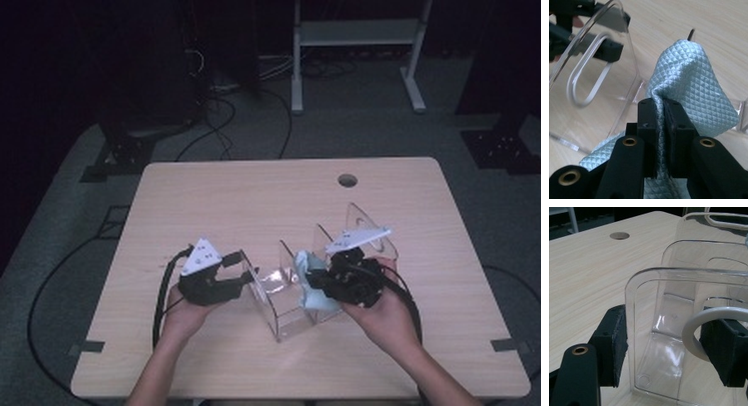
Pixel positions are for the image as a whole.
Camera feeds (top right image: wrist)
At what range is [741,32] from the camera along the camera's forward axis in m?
0.328

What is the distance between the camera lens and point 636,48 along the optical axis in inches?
13.21

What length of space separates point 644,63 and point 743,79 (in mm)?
158

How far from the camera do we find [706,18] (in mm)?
356

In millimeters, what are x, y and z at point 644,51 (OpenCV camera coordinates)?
(-7, -87, 329)

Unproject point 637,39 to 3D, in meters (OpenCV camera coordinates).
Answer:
(-0.022, -0.116, 0.348)

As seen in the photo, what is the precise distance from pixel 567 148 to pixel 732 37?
32.7 cm

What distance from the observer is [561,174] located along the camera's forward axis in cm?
5.4

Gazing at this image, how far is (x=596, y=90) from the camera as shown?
175 mm

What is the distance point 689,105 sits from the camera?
0.119 meters

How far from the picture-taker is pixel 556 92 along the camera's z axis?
0.303 metres

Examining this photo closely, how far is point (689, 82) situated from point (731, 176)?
0.068 metres

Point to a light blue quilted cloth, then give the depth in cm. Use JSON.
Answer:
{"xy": [696, 83], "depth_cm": 11.4}

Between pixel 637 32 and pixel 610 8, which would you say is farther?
pixel 637 32

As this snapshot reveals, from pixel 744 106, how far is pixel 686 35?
0.167 m

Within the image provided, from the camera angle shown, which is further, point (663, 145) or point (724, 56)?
point (724, 56)

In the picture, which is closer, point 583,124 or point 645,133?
point 645,133

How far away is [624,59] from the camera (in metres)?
0.324
